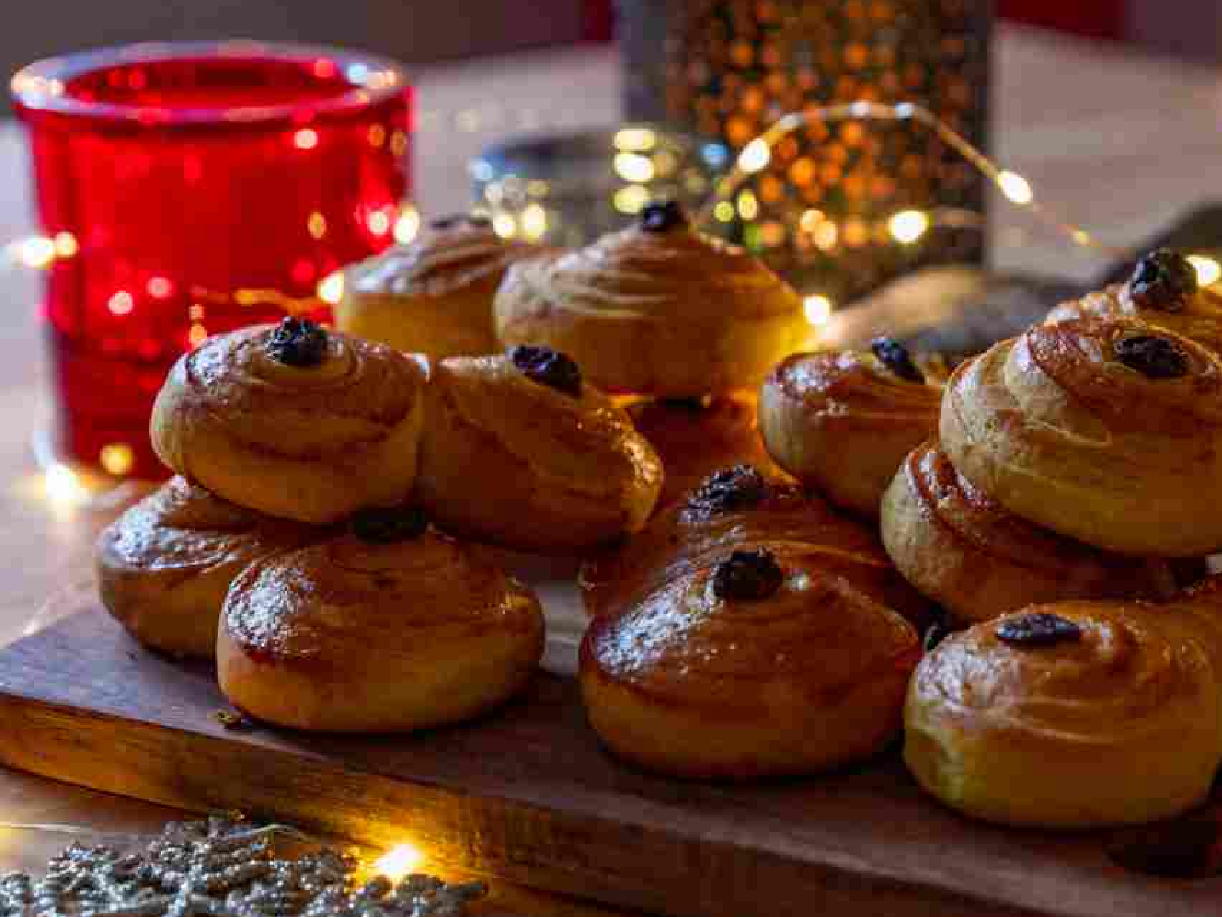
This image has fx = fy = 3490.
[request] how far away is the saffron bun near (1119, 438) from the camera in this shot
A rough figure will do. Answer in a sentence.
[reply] The depth is 61cm.
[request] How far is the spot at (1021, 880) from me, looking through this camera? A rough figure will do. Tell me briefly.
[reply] Around 57cm.
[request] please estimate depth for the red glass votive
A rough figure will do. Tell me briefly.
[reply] Approximately 76cm.
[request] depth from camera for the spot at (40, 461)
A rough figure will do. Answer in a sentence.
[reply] The camera is 80cm from the spot at (40, 461).
